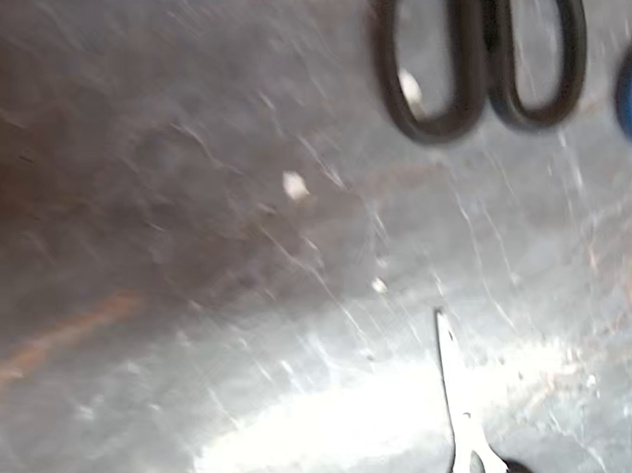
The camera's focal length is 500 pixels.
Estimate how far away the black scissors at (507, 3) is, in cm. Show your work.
Physical span ~ 6.8 cm
Opposite edges: (380, 3), (582, 3)
Span in the image = 582 - 380 = 202 px
Distance = focal length * physical span / span in the image = 500 * 6.8 / 202 = 16.8 cm
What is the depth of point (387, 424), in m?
0.190
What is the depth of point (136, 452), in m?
0.174
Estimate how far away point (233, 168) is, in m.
0.162
